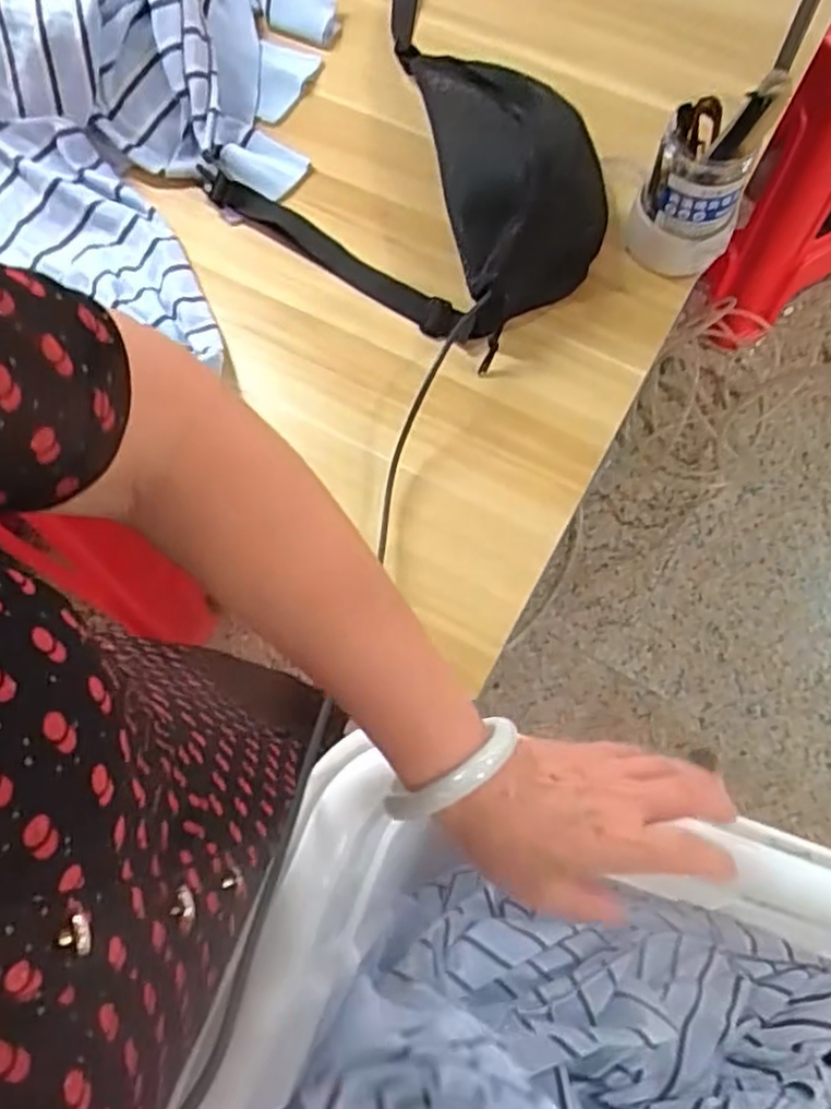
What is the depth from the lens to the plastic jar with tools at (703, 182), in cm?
61.3
